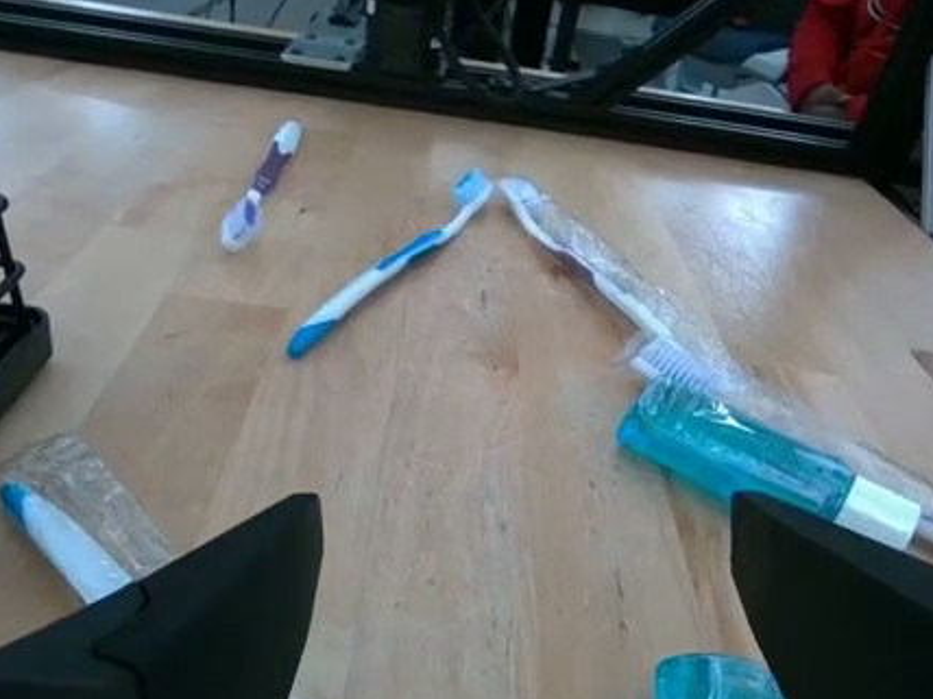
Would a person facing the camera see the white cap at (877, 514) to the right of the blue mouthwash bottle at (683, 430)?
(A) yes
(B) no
B
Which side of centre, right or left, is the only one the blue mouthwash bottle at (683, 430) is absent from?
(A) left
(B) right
A
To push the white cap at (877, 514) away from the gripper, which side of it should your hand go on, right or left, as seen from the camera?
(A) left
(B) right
A
